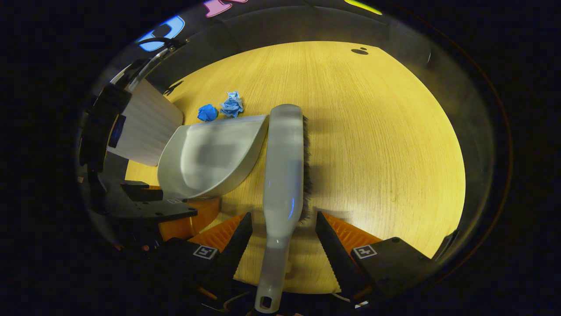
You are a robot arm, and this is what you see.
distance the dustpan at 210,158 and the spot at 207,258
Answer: Approx. 16.8 centimeters
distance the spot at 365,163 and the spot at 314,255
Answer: Approx. 13.8 centimeters
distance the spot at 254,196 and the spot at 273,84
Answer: Approx. 22.7 centimeters
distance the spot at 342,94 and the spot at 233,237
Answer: Approx. 25.6 centimeters
